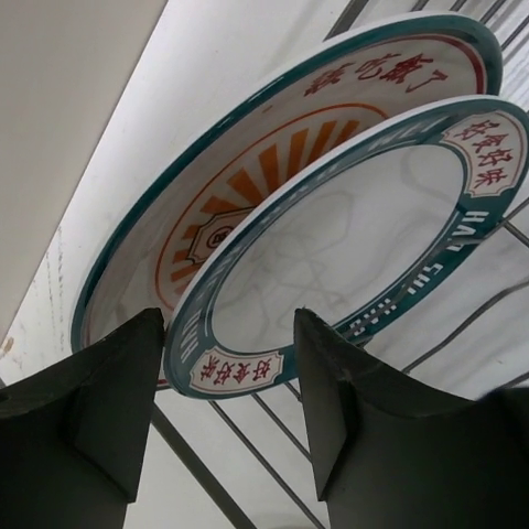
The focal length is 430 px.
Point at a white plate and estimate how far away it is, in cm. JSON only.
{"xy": [374, 225], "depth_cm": 19.3}
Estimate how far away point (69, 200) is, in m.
0.411
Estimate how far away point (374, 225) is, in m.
0.193
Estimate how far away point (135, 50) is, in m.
0.331
